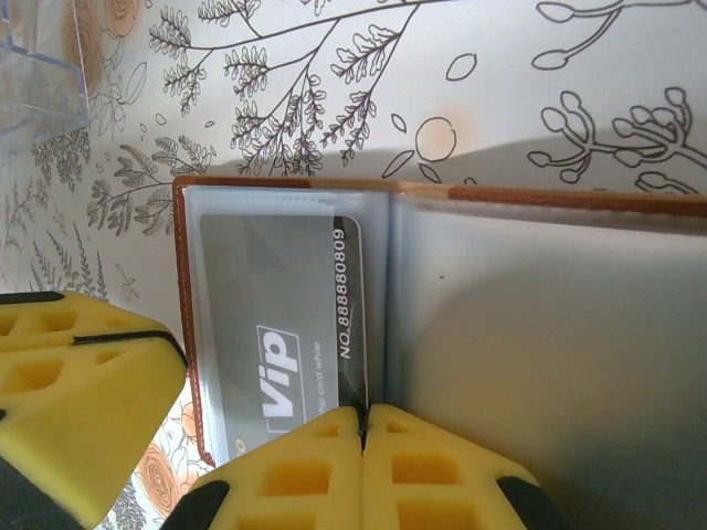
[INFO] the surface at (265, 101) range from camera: 114 millimeters
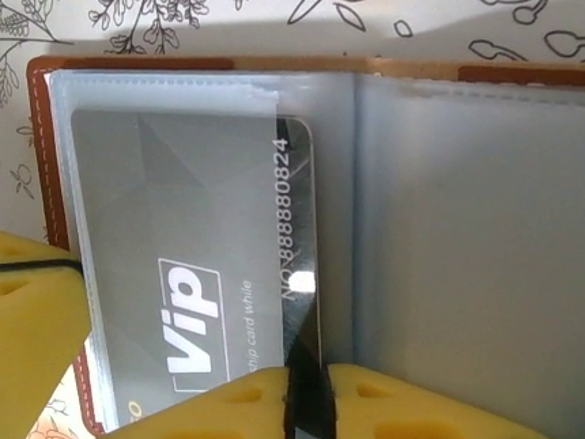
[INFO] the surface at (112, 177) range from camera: 103 millimeters
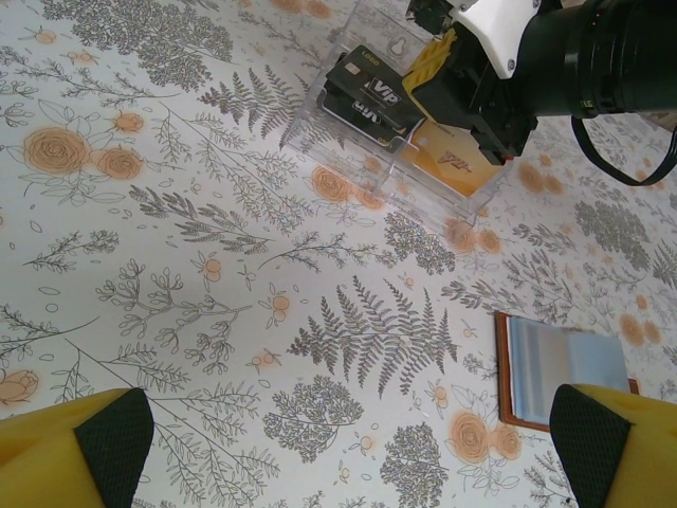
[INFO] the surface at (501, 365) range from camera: 380 millimeters
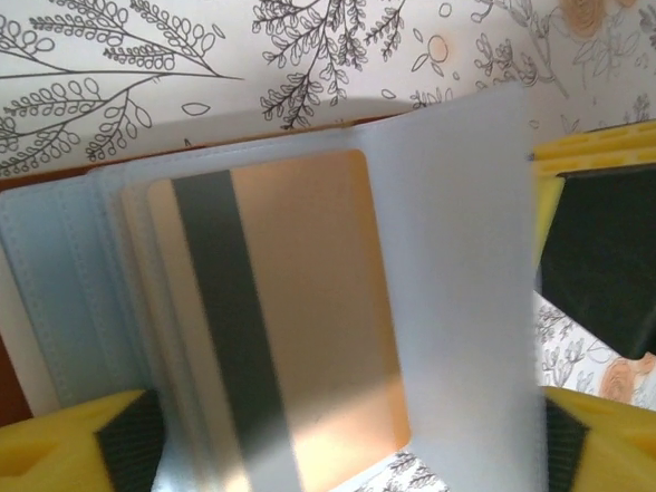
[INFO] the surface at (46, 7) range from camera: 88 millimeters
